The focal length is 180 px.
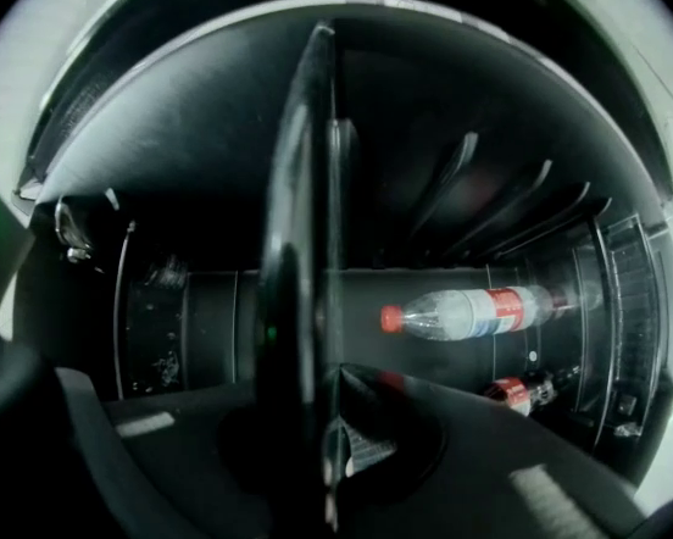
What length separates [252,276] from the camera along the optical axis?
324mm

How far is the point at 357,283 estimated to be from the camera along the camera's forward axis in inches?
12.70

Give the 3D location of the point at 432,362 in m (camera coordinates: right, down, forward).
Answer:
(0.173, 0.169, 0.288)

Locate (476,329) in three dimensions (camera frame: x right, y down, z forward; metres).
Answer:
(0.172, 0.074, 0.187)

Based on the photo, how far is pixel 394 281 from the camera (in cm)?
32.3

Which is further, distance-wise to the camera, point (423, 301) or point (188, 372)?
point (188, 372)

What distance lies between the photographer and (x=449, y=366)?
0.28 m

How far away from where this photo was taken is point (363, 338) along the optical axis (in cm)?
30.4

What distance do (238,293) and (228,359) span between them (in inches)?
4.96

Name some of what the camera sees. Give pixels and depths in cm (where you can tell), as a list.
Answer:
- bottle (470,312): 18.9 cm
- fridge (177,321)
- shelf (301,261)

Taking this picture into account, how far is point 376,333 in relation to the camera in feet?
1.00

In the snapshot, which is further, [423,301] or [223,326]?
[223,326]

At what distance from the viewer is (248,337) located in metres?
0.30

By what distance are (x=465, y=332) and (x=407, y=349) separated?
12.9cm

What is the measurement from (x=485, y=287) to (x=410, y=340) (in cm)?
19.8

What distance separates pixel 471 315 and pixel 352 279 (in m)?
0.19

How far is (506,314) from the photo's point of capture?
0.18 m
